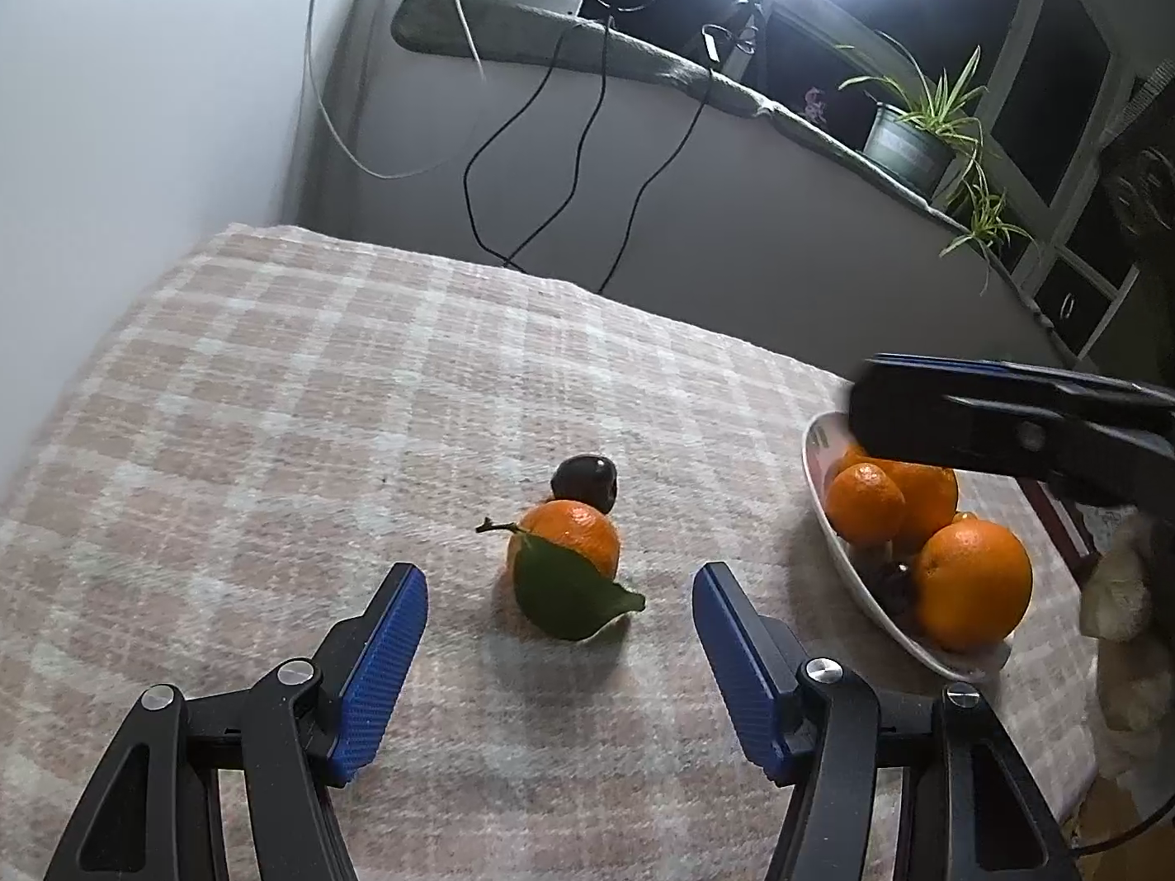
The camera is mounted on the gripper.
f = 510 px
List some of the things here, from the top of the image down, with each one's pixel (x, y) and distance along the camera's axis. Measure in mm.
- potted spider plant: [915, 140], 522 mm
- white bowl: [826, 439], 255 mm
- black olive: [590, 479], 191 mm
- large orange: [931, 493], 202 mm
- large orange: [861, 503], 186 mm
- large orange: [578, 526], 156 mm
- large orange: [973, 579], 161 mm

